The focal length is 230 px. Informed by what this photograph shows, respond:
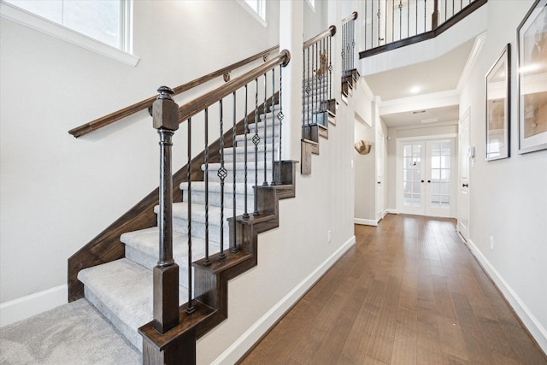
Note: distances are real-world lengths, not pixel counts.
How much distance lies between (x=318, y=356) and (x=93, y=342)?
117 cm

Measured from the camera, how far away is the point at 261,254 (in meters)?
1.47

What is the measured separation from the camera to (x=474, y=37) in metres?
2.70

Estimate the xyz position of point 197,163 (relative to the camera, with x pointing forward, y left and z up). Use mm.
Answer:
(2496, 821, 202)

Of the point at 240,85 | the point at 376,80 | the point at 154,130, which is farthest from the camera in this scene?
the point at 376,80

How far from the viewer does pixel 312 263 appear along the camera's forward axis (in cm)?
215

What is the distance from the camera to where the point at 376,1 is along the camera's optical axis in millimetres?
4344

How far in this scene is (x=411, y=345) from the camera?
4.53 feet

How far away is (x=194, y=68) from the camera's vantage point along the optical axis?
2441mm

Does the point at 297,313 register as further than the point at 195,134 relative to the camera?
No

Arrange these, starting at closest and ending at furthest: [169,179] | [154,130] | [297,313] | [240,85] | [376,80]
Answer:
[169,179], [240,85], [297,313], [154,130], [376,80]

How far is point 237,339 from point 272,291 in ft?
1.23

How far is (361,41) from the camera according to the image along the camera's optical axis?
4.36m

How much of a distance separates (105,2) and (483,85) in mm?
3886

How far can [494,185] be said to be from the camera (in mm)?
2301

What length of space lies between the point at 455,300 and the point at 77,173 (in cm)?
303

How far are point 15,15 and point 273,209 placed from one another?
6.29 ft

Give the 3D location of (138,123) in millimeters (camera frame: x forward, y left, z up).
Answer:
(1956, 1139, 496)

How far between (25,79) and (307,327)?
2354mm

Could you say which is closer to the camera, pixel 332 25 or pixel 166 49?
pixel 166 49

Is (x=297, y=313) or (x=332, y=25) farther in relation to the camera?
(x=332, y=25)

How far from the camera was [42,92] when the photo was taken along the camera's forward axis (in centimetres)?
147

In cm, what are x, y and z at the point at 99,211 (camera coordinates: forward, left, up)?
(174, 130, -22)
